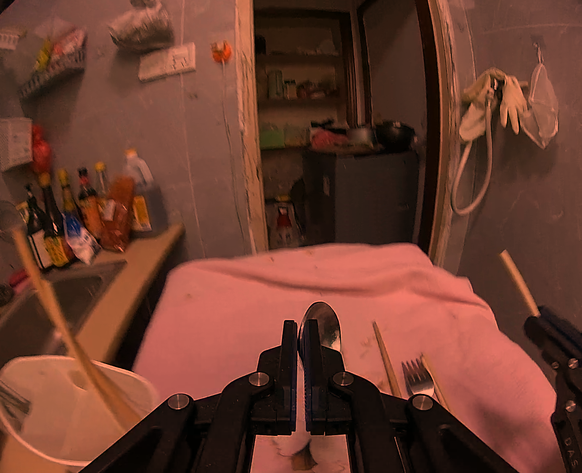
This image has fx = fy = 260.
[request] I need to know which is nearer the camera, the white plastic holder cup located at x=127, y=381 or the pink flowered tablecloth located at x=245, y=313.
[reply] the white plastic holder cup
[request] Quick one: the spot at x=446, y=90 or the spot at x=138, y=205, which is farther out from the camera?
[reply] the spot at x=446, y=90
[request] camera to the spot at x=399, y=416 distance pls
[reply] 6 cm
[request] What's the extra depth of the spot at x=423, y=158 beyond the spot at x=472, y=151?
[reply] 38 cm
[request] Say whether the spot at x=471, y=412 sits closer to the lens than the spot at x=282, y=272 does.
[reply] yes
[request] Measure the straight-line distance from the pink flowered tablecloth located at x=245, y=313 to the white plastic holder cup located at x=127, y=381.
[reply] 23 cm
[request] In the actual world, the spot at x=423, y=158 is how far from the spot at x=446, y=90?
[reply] 46 cm
